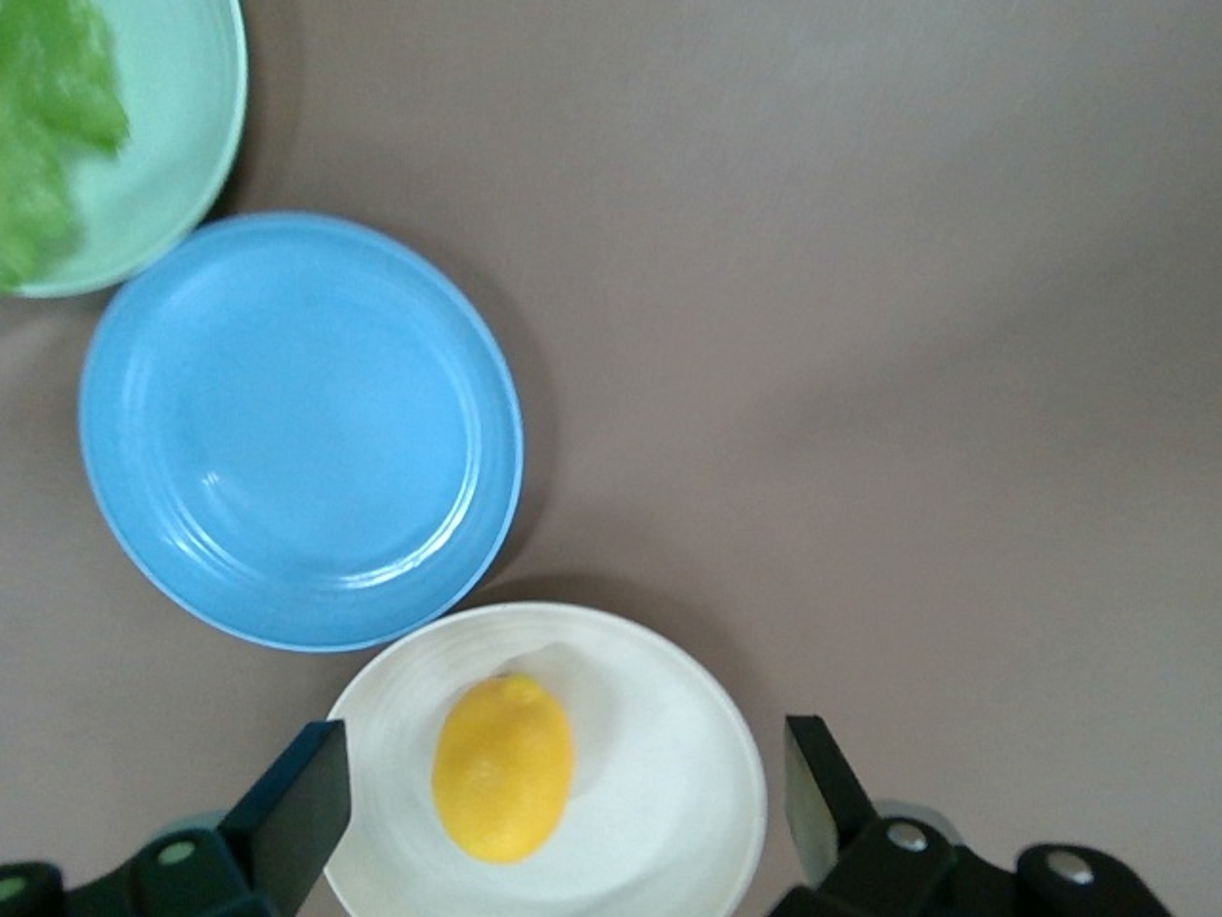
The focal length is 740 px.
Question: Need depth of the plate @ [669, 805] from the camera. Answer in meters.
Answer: 0.370 meters

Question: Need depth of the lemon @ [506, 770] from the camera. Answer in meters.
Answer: 0.311 meters

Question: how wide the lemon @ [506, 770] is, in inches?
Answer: 2.4 inches

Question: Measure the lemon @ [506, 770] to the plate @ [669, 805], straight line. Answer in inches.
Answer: 4.0 inches

